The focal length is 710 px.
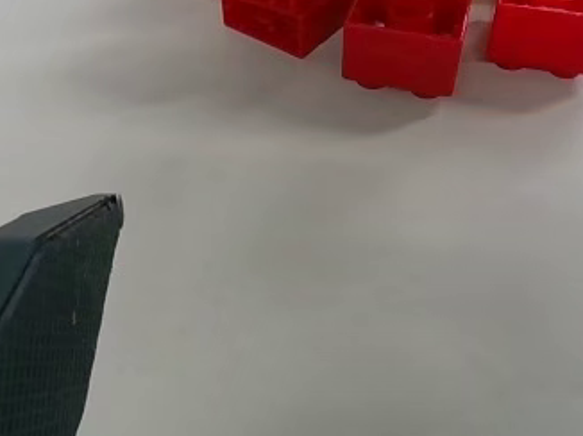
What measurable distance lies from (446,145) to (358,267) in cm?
4.6

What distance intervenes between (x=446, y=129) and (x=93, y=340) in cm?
11.6

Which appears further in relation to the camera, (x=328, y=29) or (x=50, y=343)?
(x=328, y=29)

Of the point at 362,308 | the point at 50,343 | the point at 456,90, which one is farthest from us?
the point at 456,90

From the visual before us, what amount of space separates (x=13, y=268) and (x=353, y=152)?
0.378 ft

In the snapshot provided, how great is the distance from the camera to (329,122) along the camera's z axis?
0.184 m

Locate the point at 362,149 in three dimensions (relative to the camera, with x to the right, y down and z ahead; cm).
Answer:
(1.8, -1.7, 17.6)

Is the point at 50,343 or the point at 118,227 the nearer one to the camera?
the point at 50,343

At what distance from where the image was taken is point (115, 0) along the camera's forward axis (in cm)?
23.0

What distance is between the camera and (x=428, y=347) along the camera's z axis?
0.134 metres

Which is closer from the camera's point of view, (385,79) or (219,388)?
(219,388)

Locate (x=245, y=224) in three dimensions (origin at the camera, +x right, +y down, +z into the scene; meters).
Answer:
(-0.010, 0.001, 0.159)

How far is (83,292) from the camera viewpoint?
3.45 inches

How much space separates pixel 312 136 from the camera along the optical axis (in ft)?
0.592

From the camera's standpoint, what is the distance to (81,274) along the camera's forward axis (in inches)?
3.41

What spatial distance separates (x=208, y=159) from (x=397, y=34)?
0.194 ft

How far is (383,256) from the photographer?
151 mm

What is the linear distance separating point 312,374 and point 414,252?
0.119ft

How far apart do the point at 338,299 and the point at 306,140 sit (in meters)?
0.051

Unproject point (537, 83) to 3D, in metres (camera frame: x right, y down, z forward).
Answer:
(0.068, -0.037, 0.191)

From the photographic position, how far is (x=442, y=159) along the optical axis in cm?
17.2

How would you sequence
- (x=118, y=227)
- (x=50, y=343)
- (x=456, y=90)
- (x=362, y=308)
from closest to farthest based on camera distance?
(x=50, y=343) < (x=118, y=227) < (x=362, y=308) < (x=456, y=90)

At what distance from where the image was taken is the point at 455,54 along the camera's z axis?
0.180m
